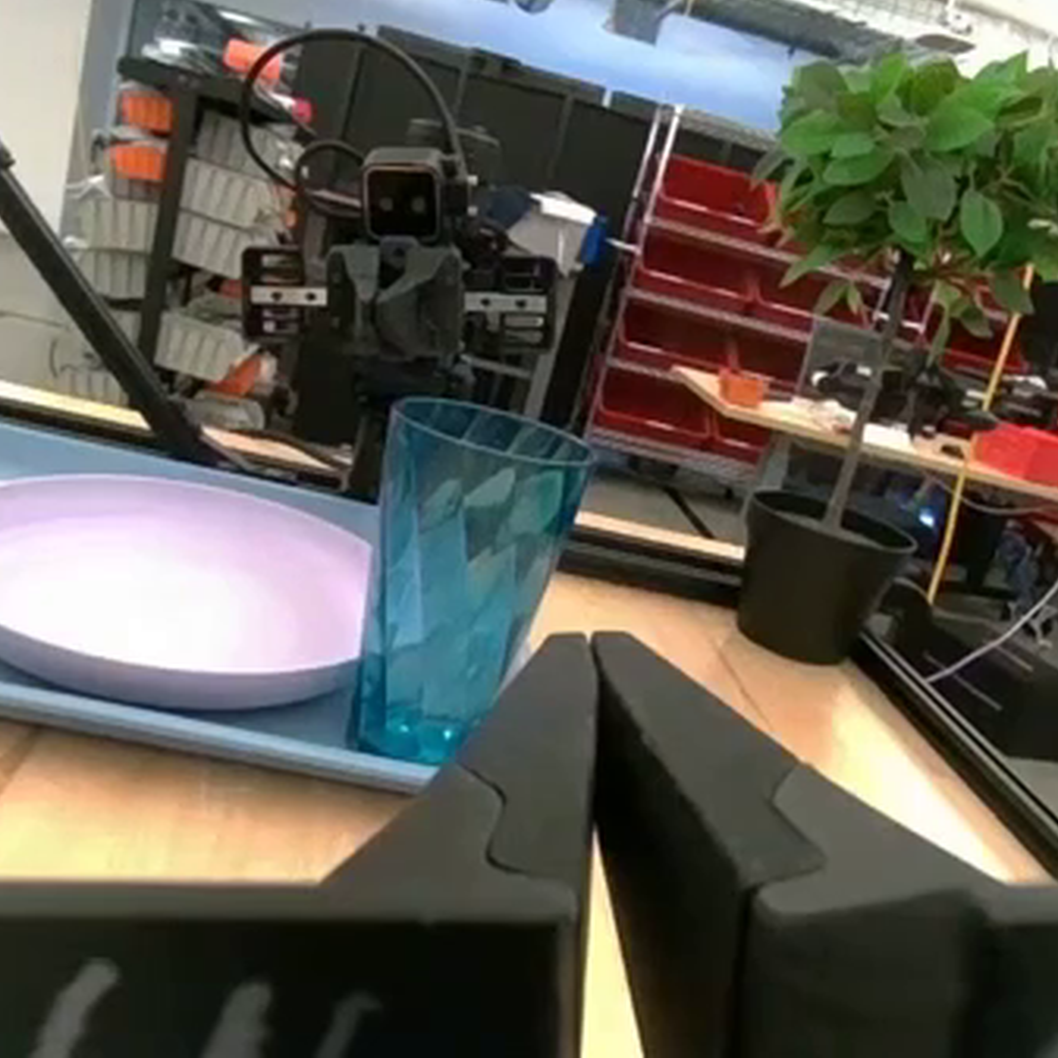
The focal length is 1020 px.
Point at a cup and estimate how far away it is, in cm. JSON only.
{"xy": [485, 472], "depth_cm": 39.2}
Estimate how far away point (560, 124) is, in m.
4.43
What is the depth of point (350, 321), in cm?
55.8
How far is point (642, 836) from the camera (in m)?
0.08
